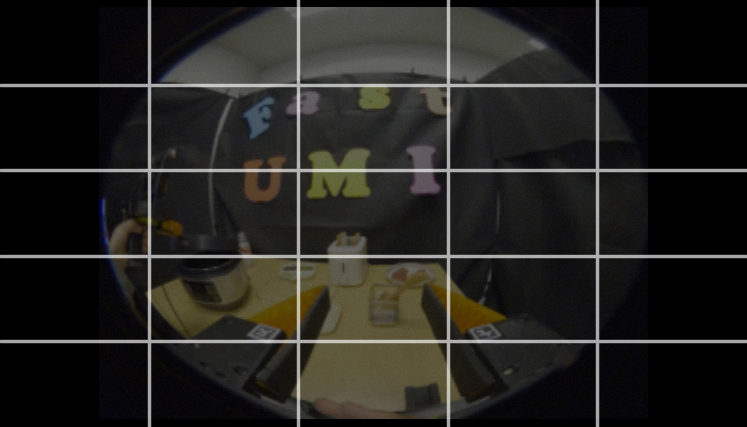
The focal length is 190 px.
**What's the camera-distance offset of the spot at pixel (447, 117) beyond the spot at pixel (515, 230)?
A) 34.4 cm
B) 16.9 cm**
B

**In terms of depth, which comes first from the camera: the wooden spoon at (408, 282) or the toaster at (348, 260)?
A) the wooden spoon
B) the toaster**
A

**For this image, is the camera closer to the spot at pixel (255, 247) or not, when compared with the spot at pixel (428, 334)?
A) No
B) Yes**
A

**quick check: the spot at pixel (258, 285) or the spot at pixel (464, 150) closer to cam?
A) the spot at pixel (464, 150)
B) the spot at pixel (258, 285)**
B

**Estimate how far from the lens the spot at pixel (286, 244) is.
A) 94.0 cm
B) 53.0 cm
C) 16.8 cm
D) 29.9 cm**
A

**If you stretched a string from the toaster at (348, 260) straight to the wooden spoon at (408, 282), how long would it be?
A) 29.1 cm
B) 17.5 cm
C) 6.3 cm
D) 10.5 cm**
A

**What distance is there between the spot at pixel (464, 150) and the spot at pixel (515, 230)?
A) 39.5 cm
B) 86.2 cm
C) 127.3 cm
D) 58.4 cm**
D

